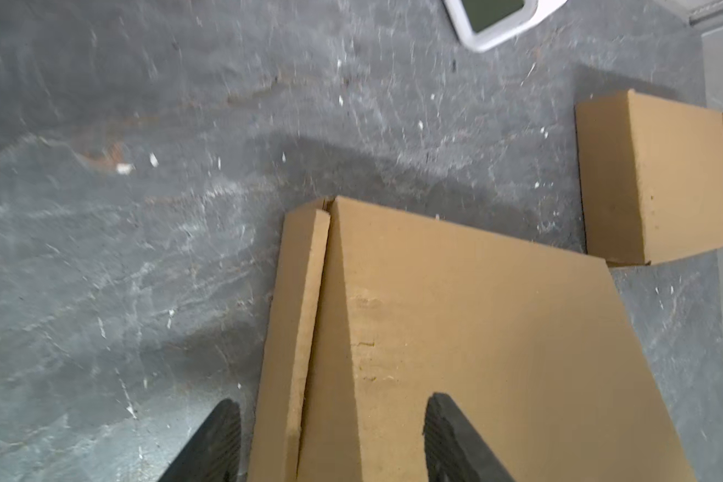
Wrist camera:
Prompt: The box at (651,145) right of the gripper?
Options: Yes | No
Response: Yes

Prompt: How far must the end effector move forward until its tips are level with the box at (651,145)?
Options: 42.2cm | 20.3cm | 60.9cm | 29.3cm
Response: 29.3cm

